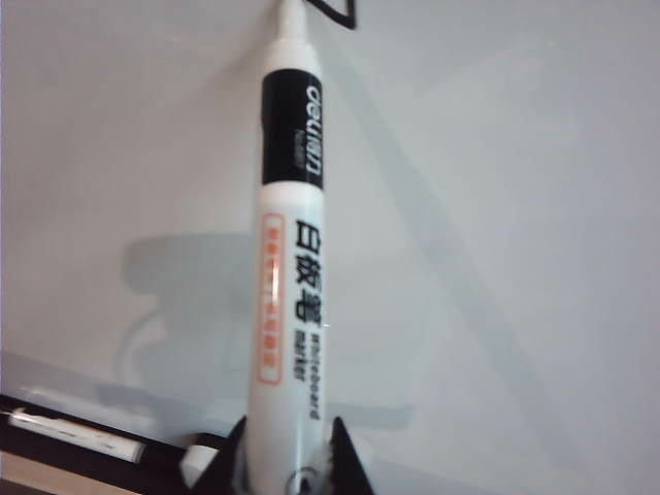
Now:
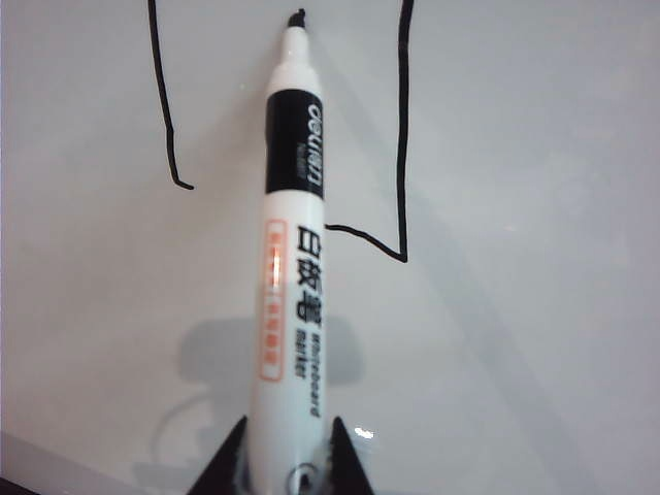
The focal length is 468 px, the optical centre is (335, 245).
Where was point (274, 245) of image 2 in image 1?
moved
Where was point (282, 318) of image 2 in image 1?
moved
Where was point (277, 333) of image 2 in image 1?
moved
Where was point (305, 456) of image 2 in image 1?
moved
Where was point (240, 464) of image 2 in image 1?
on the gripper
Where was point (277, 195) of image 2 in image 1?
moved
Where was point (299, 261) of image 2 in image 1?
moved
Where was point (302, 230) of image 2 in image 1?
moved
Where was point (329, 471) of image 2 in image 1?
on the gripper
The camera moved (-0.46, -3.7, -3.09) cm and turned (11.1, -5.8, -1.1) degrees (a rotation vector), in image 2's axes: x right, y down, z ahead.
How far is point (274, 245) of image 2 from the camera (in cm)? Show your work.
Match in image 1: it moved, so can't triangulate
Estimated depth ≈ 9.7 cm
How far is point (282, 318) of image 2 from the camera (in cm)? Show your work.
Match in image 1: it moved, so can't triangulate
Estimated depth ≈ 9.1 cm
